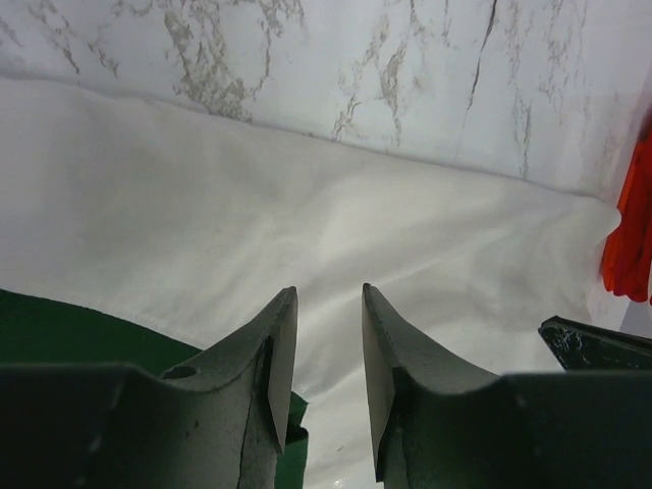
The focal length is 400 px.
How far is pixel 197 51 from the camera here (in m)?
0.156

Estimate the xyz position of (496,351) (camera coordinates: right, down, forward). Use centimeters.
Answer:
(16.2, 10.4, 39.0)

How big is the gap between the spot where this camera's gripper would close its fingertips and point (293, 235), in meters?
0.066

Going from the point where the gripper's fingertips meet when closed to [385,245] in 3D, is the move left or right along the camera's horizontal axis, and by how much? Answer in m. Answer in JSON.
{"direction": "right", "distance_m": 0.035}

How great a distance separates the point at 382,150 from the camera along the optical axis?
22.8 cm

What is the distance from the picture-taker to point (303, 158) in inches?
7.70

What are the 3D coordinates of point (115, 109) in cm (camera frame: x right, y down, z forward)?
(-8.0, -5.0, 14.6)

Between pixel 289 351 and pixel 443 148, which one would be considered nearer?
pixel 289 351

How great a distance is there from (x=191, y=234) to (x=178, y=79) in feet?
0.210

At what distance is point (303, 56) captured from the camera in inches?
7.19

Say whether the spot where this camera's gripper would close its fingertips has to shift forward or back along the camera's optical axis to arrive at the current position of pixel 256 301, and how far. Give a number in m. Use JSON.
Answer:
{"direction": "forward", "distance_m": 0.057}

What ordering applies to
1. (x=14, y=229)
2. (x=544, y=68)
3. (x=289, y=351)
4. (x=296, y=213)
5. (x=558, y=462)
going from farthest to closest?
(x=544, y=68) → (x=296, y=213) → (x=14, y=229) → (x=289, y=351) → (x=558, y=462)

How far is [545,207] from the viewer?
35.6 cm

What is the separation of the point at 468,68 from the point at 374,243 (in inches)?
4.94

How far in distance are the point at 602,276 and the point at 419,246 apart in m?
0.378

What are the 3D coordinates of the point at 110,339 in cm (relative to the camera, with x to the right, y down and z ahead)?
(-9.1, 3.9, 16.3)

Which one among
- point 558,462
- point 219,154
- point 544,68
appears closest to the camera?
point 558,462

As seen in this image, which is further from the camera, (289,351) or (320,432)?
(320,432)

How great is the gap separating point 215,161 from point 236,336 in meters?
0.102

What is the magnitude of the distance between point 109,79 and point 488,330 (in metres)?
0.346

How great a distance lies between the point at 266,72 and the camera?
0.175 metres

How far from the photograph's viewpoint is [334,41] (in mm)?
190

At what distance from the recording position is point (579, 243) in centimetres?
42.9

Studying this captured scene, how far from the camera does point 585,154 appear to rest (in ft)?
1.240

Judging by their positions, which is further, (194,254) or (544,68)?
(544,68)

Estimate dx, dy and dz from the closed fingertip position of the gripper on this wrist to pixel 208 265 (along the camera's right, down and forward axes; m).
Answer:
(-0.056, -0.010, 0.036)

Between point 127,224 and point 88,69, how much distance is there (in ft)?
0.188
